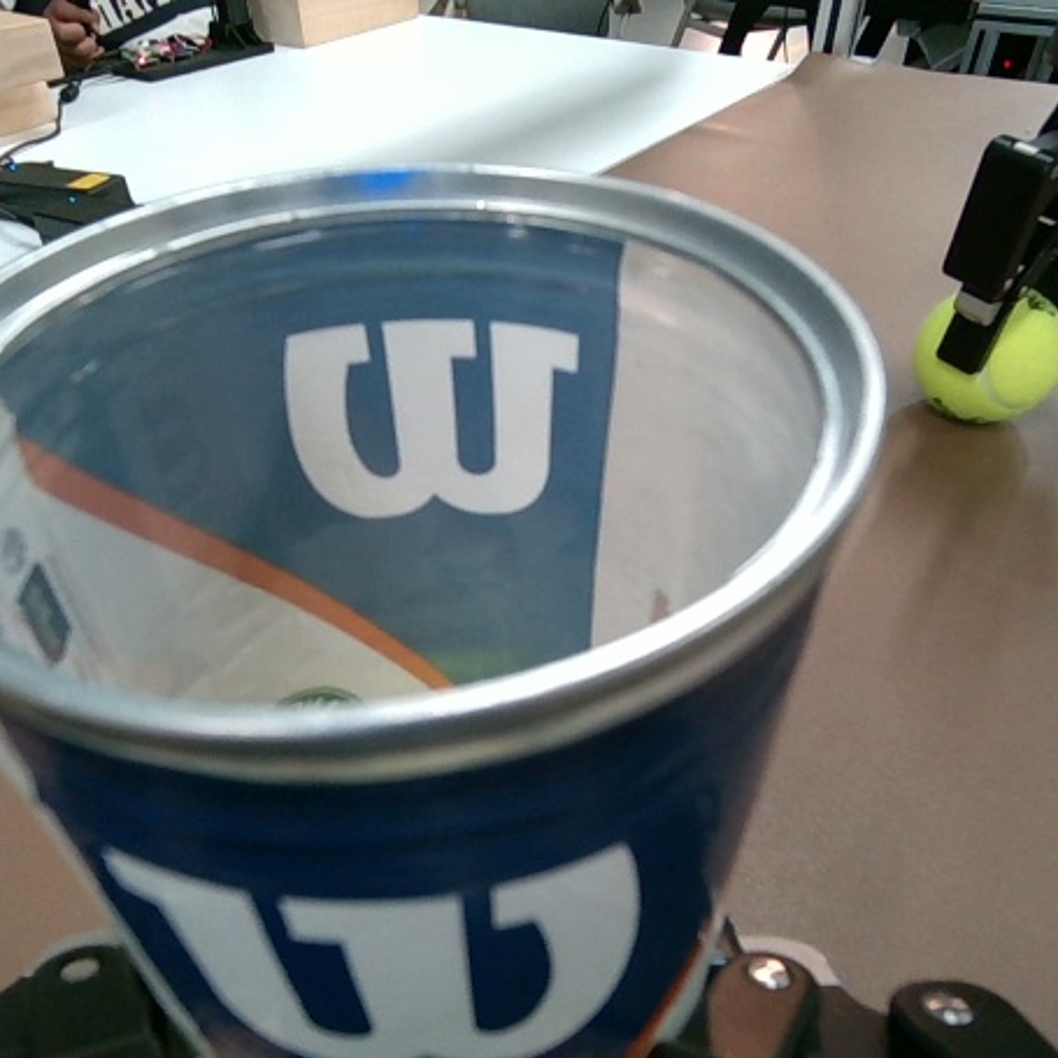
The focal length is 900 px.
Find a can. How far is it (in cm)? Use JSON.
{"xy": [354, 529], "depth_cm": 14.8}
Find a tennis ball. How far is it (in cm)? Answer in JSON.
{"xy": [1026, 361], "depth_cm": 41.5}
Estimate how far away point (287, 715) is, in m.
0.063
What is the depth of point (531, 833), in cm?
7.1
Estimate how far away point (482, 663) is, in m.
0.158
